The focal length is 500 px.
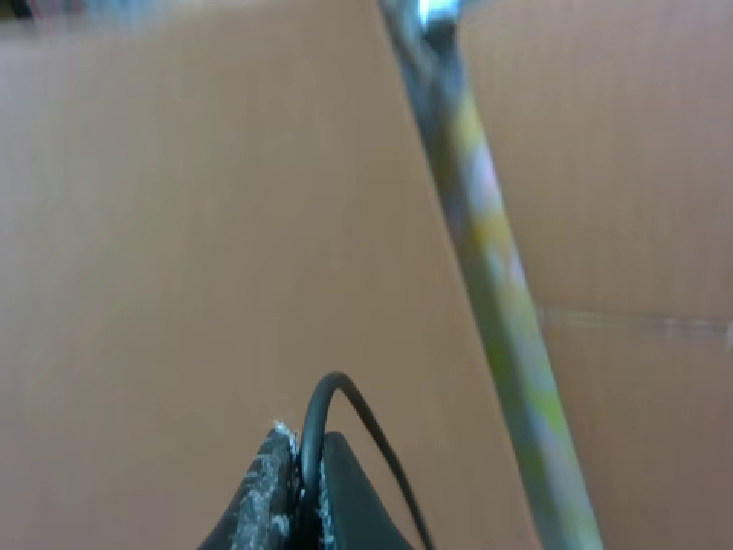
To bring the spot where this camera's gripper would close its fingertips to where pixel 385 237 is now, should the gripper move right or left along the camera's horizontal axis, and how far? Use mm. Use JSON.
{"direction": "right", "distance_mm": 23}

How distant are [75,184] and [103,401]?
123 millimetres

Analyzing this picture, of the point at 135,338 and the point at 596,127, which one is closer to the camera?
the point at 135,338

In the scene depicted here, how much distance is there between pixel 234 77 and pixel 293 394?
212 millimetres

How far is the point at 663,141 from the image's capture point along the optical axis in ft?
1.057

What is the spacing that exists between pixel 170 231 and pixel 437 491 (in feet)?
0.922

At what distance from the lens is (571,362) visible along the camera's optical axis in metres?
0.451

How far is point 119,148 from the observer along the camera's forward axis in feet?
0.900

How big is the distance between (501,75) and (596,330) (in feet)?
0.708

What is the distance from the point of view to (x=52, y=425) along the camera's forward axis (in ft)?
0.830

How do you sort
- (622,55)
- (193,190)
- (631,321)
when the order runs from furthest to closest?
(631,321), (622,55), (193,190)

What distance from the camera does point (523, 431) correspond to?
481mm

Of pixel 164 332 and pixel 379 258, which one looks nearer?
pixel 164 332

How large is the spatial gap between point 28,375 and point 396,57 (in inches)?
12.94

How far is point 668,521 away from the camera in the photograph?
44.6 centimetres

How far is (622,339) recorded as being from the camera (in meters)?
0.406

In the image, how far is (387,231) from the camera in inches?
14.83

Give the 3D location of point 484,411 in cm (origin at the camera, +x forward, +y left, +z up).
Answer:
(42.4, -9.7, -11.4)

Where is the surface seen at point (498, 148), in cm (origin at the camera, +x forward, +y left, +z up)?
(41.1, -10.5, 10.2)

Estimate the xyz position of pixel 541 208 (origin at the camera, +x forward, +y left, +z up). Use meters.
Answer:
(0.405, -0.136, 0.053)

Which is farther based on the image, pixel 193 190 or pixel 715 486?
pixel 715 486

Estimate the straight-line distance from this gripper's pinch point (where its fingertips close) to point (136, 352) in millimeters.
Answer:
222

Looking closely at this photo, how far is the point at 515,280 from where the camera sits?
451 mm

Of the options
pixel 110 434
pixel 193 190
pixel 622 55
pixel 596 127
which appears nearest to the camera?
pixel 110 434

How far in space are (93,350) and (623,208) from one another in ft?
1.158

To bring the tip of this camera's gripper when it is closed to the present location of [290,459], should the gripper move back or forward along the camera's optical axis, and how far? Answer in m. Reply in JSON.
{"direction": "back", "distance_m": 0.017}

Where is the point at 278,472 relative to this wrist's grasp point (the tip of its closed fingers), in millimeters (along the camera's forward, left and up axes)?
(-22, 3, 5)
